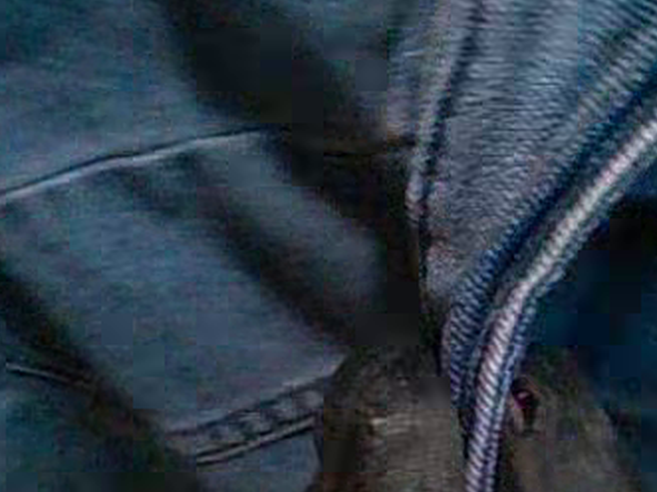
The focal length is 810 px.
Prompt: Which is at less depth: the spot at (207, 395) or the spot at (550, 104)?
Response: the spot at (550, 104)

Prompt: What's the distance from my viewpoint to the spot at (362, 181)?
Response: around 11.8 centimeters

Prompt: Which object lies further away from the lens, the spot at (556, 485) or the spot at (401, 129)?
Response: the spot at (401, 129)

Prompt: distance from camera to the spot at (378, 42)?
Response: around 10.7 centimeters

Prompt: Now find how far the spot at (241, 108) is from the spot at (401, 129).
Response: around 2.8 centimeters

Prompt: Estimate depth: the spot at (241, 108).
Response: around 12.3 centimeters

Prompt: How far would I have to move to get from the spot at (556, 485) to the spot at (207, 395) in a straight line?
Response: around 9.5 centimeters

